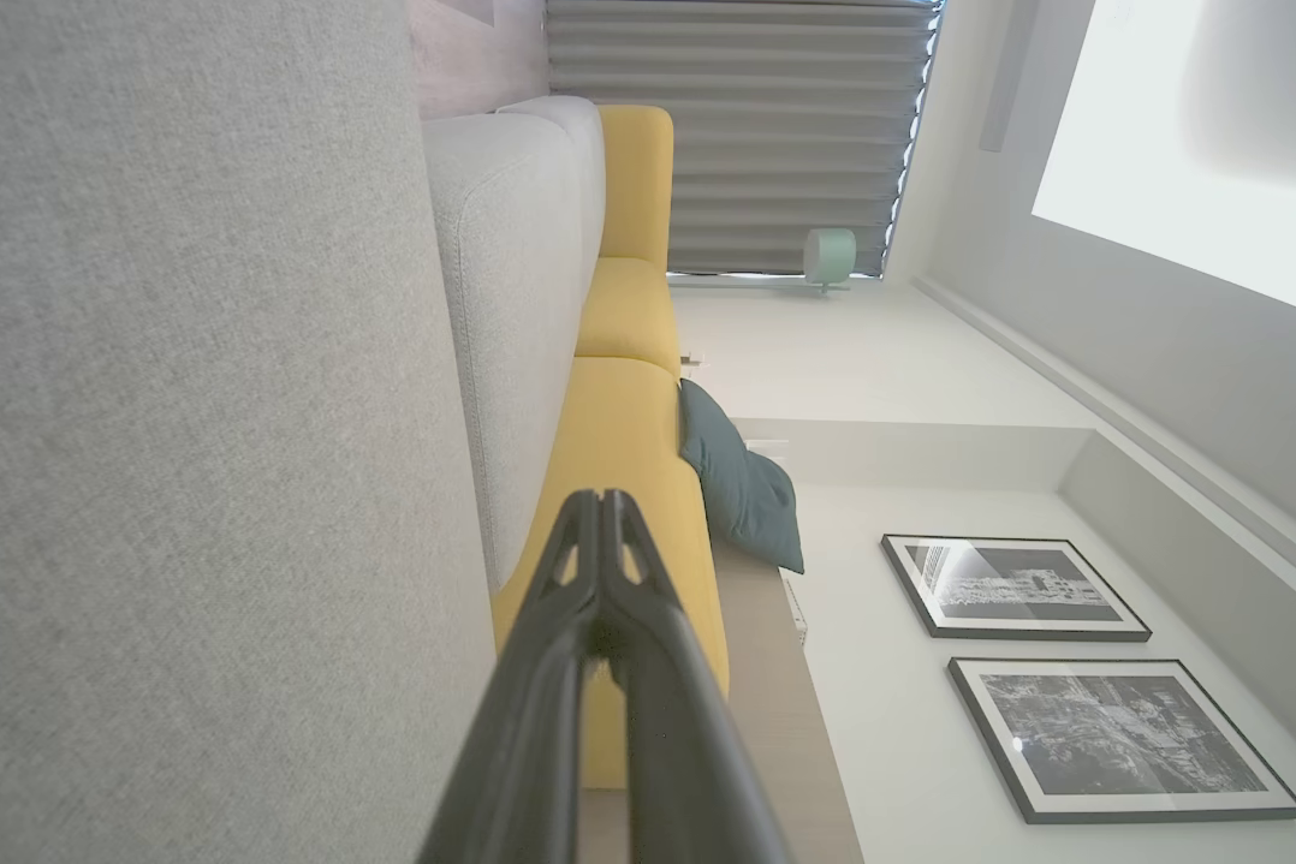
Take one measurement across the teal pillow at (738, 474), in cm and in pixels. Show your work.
Real span ≈ 46.7 cm
Endpoints: (707, 393), (773, 566)
Span in the image = √((773 − 707)² + (566 − 393)²) = 185 px
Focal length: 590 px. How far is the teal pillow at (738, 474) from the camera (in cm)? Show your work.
Distance from the camera = focal length × real span ÷ span in the image = 590 × 46.7 ÷ 185 = 148.9 cm
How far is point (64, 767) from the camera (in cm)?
13.0
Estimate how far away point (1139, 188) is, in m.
2.067
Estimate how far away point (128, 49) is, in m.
0.138
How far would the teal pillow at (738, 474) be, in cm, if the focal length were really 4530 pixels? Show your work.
Distance from the camera = focal length × real span ÷ span in the image = 4530 × 46.7 ÷ 185 = 1143.5 cm
